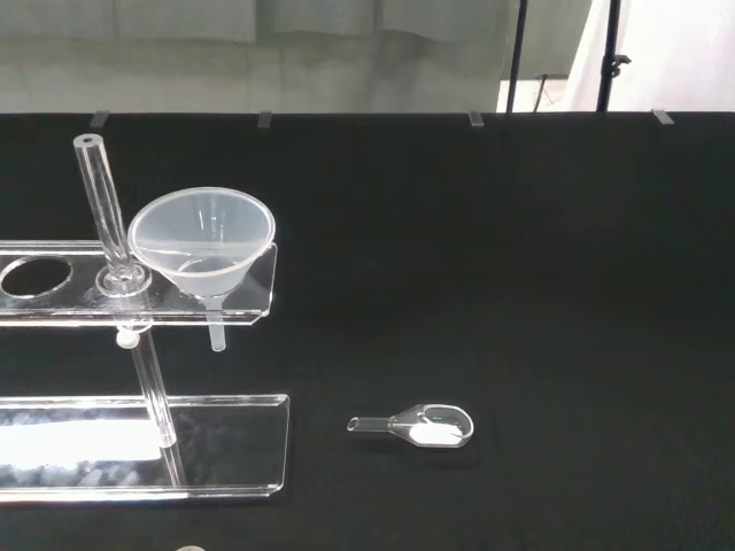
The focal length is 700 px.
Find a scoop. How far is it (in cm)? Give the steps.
Location: (420, 427)
Opposite edges: (347, 426), (473, 426)
Size in pixels = 473 − 347 = 126 px
True size ≈ 10.8 cm
Distance = focal length × true size / size in pixels = 700 × 10.8 / 126 = 60.0 cm
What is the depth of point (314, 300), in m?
0.731
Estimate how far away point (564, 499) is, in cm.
56.0
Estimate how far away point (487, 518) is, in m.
0.545
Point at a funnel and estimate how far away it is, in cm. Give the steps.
Location: (203, 243)
Opposite edges: (129, 227), (243, 277)
Size in pixels = √((243 − 129)² + (277 − 227)²) = 124 px
True size ≈ 7.9 cm
Distance = focal length × true size / size in pixels = 700 × 7.9 / 124 = 44.6 cm
